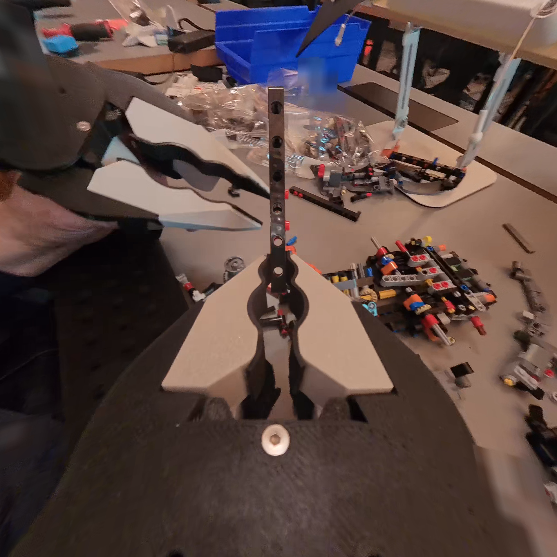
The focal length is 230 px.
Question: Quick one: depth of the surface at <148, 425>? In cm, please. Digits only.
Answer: 5.5

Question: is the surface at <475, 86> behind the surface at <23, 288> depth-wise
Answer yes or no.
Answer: Yes

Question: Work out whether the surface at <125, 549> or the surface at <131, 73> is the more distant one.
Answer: surface at <131, 73>

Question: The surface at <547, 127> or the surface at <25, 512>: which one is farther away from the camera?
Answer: surface at <547, 127>

